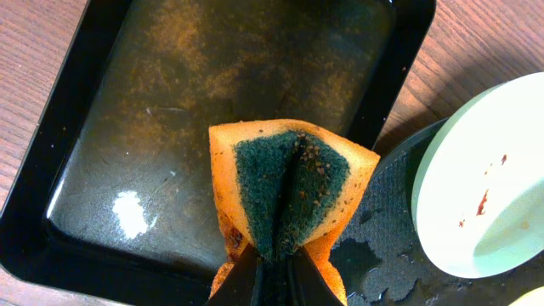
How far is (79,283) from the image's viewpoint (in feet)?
0.537

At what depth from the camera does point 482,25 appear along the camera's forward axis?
24.1 centimetres

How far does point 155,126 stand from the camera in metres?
0.191

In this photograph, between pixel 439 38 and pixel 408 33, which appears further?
pixel 439 38

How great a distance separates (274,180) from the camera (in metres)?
0.081

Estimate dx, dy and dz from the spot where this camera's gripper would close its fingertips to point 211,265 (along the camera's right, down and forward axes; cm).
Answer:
(-4.8, 5.3, 11.9)

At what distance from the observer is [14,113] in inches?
6.88

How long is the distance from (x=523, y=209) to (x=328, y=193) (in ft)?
0.995

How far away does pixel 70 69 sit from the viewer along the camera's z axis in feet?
0.484

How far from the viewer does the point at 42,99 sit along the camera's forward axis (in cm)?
17.7

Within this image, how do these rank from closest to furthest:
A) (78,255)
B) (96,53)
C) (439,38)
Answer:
1. (96,53)
2. (78,255)
3. (439,38)

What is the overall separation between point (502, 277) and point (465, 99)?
19.8cm

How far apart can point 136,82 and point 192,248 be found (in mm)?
127

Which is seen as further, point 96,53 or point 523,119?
point 523,119

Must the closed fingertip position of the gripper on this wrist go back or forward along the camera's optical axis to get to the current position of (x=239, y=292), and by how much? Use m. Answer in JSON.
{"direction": "back", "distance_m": 0.036}

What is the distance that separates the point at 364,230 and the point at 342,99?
4.57 inches

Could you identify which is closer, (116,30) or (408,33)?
(116,30)

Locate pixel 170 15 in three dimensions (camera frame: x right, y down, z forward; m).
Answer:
(-0.069, -0.092, 0.183)

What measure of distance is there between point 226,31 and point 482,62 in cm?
22.8

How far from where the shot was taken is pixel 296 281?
0.208ft

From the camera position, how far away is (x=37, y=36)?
0.172 m

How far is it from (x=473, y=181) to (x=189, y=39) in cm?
27.0

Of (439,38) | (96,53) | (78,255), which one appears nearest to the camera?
(96,53)

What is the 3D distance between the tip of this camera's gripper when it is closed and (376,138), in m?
0.127

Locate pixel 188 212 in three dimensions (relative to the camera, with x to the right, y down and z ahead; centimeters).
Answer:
(-6.4, 4.3, 20.4)

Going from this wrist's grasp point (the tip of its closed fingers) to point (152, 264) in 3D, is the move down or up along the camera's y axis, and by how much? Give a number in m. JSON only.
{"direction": "down", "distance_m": 0.048}

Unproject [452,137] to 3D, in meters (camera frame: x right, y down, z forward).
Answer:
(0.141, -0.013, 0.216)
